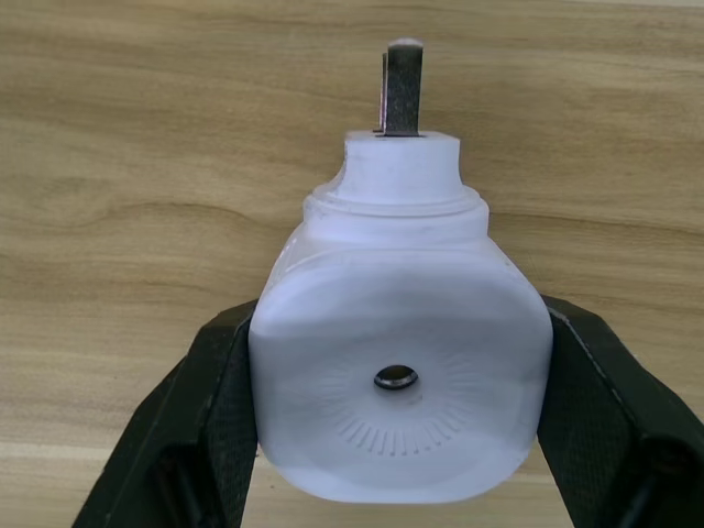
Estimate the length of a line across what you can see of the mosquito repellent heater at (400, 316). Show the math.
Physical size ~ 8.6 cm
Edge pixels: (400, 41), (400, 502)
Apparent size = 502 - 41 = 461 px
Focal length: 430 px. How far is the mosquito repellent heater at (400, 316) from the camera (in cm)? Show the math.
Depth = focal length * physical size / apparent size = 430 * 8.6 / 461 = 8.0 cm
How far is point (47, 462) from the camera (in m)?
0.13
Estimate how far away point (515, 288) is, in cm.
7.2
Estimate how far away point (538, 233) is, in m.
0.11
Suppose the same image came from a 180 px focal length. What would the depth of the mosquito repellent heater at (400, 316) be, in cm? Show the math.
Depth = focal length * physical size / apparent size = 180 * 8.6 / 461 = 3.4 cm
